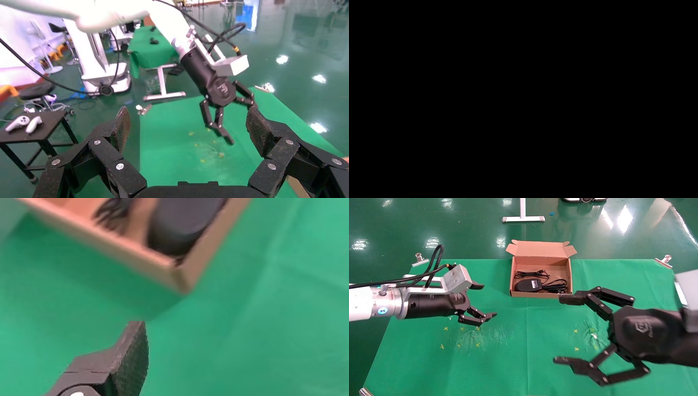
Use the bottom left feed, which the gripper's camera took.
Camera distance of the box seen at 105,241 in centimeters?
35.0

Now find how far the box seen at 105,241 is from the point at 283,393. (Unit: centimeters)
20.1

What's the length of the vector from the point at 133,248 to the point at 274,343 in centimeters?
14.1

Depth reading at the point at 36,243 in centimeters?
42.6

